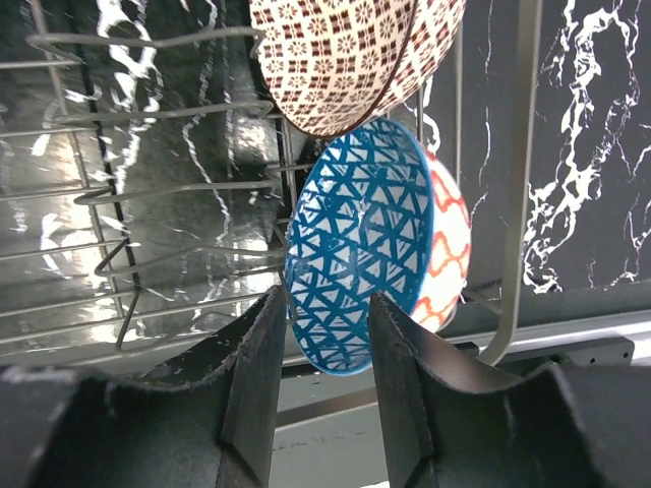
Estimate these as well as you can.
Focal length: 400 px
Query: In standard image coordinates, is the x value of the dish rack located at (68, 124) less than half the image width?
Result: Yes
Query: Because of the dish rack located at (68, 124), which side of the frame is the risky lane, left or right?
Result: Left
